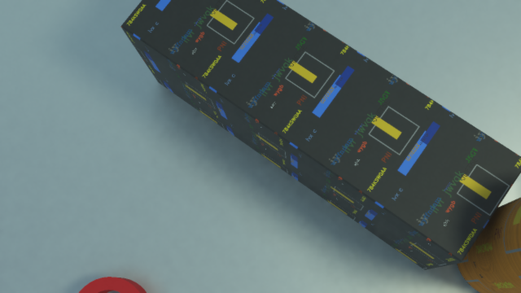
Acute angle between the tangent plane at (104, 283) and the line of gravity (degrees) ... 90°
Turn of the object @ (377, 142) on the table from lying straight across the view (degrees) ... 36°
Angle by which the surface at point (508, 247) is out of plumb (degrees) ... 0°
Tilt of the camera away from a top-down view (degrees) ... 14°
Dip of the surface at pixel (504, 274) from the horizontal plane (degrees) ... 90°
